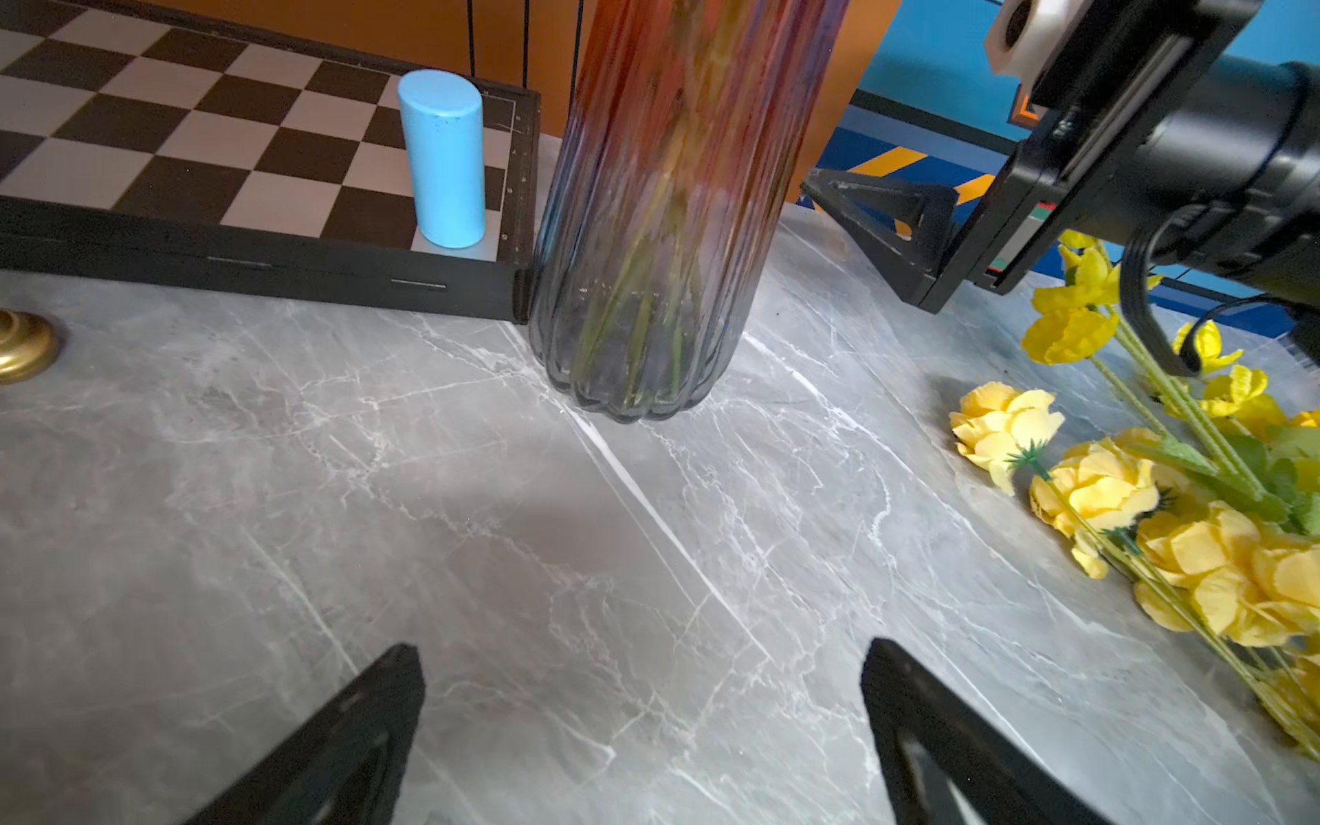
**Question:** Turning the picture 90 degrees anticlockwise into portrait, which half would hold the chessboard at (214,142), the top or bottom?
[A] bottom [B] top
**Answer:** [A]

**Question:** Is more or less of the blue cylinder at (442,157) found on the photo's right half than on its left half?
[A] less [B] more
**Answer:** [A]

